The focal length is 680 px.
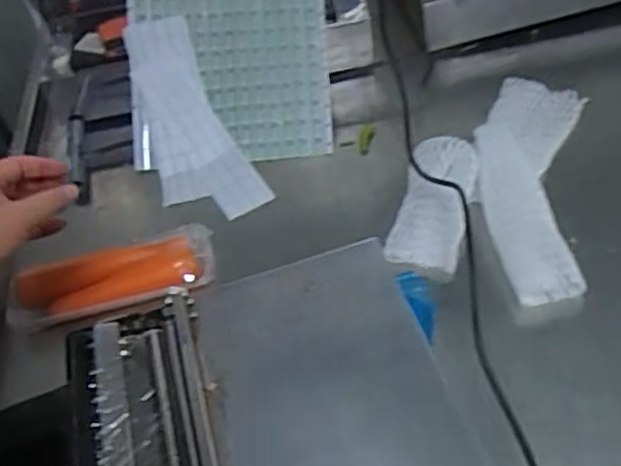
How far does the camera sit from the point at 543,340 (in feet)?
2.262

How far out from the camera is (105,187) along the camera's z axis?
0.975 m

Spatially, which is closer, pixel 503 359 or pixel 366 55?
pixel 503 359

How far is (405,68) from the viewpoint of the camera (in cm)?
103.9

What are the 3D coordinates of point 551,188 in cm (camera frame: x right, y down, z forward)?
(29.9, -5.5, 83.5)

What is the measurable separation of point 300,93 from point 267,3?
0.140 metres

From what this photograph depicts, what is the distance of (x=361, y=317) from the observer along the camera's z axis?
1.779 ft

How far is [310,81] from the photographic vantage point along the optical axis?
0.977 metres

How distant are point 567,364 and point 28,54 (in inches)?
48.93

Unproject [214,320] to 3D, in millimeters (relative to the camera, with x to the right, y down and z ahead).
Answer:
(-79, 72, 560)

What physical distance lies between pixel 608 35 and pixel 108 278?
2.680ft

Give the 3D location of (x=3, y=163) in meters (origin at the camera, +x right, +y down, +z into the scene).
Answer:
(-0.268, -0.061, 0.606)

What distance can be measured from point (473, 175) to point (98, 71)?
58.7 cm

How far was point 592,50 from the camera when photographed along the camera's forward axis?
101.9 cm

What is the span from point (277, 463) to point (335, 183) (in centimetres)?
49.4

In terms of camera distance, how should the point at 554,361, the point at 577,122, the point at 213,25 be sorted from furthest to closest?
the point at 213,25, the point at 577,122, the point at 554,361

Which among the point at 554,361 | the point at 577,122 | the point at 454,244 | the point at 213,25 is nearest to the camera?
the point at 554,361

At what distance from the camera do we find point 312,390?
1.638ft

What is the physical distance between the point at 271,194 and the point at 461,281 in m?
0.282

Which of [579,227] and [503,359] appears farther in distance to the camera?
[579,227]

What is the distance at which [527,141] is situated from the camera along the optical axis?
2.869ft

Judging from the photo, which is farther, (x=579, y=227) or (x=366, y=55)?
(x=366, y=55)

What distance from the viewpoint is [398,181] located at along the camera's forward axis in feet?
2.827
